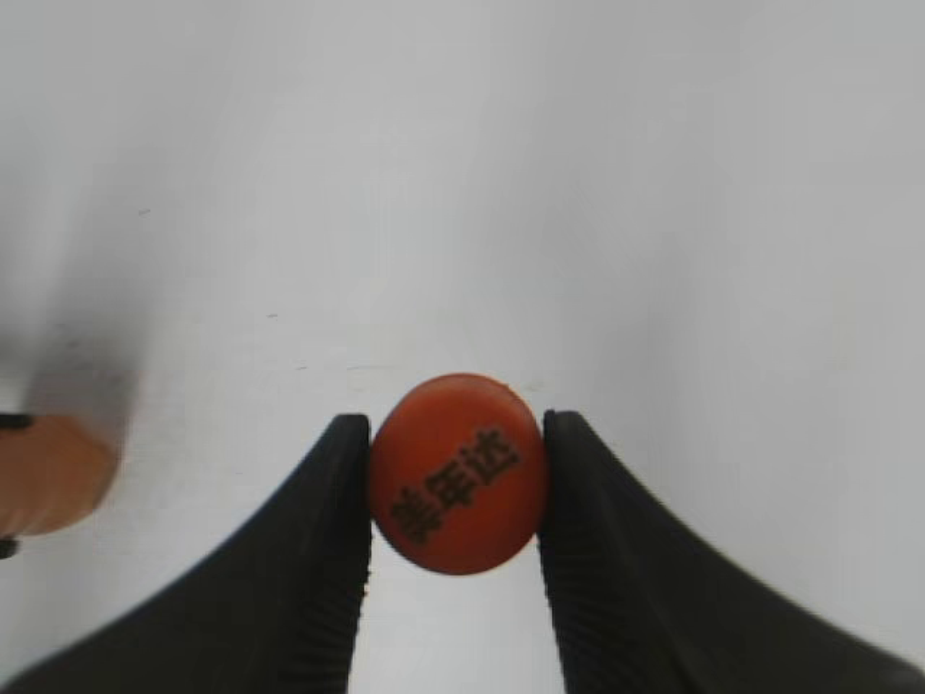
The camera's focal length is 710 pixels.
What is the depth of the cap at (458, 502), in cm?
11.3
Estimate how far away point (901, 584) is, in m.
0.375
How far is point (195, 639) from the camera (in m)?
0.062
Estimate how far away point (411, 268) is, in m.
0.385
